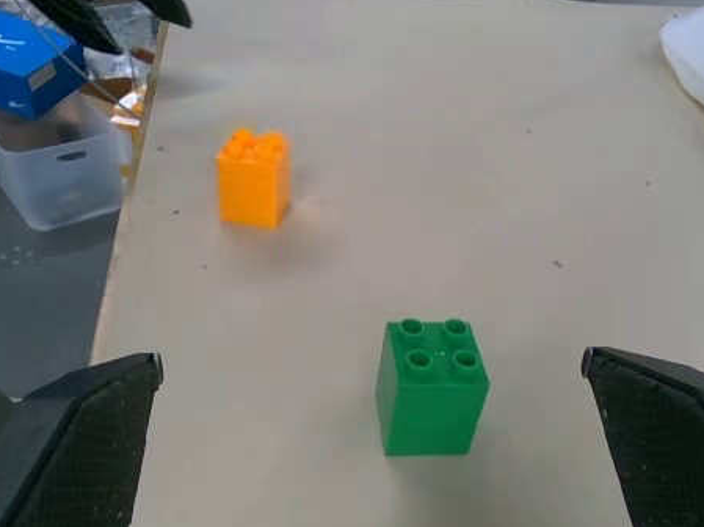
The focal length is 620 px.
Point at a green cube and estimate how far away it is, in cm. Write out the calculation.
Location: (431, 388)
Edges: (432, 323), (432, 454)
Size in pixels = 454 − 323 = 131 px
Real size ≈ 4.7 cm
Distance = focal length × real size ÷ size in pixels = 620 × 4.7 ÷ 131 = 22.2 cm
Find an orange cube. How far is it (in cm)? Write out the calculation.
Location: (254, 168)
Edges: (253, 135), (253, 225)
Size in pixels = 225 − 135 = 90 px
Real size ≈ 4.6 cm
Distance = focal length × real size ÷ size in pixels = 620 × 4.6 ÷ 90 = 31.7 cm
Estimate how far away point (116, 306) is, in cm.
27.5
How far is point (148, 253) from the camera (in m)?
0.305
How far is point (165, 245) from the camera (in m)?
0.312
